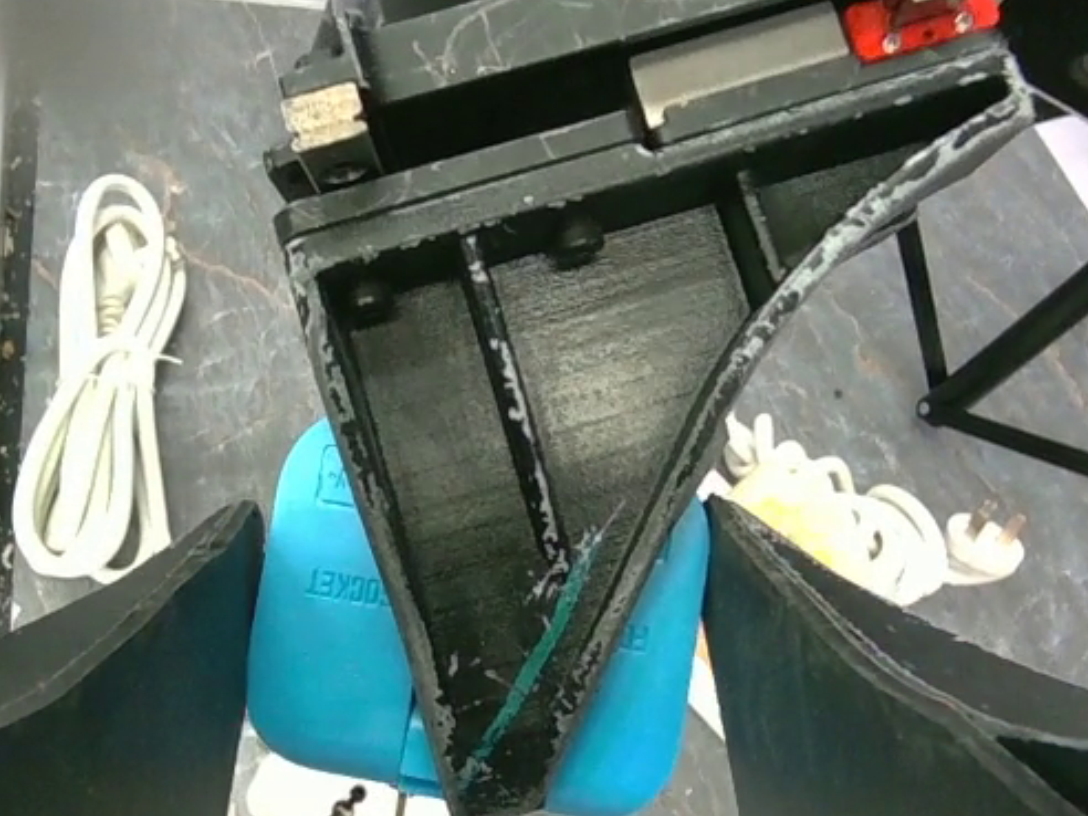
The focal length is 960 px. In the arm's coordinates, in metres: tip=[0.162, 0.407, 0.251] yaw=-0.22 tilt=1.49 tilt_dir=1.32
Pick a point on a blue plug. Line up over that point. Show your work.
Blue plug: pixel (319, 620)
Going straight down, the gripper lands at: (483, 522)
Gap right in the picture ≈ -0.024 m
Gap up in the picture ≈ -0.020 m
Picture right, in the arm's axes = (cos(yaw), sin(yaw)) = (cos(-0.22), sin(-0.22)) = (0.976, -0.218)
Picture up, in the arm's axes = (-sin(yaw), cos(yaw)) = (0.218, 0.976)
Move = gap right × picture right + gap up × picture up = -0.024 × (0.976, -0.218) + (-0.020) × (0.218, 0.976) = (-0.028, -0.014) m
Goal = tip + move = (0.162, 0.407) + (-0.028, -0.014) = (0.134, 0.393) m
Distance to move = √((-0.028)² + (-0.014)²) = 0.031 m
Lined up before moving (within 0.02 m)? 0.031 ≥ 0.02, so no
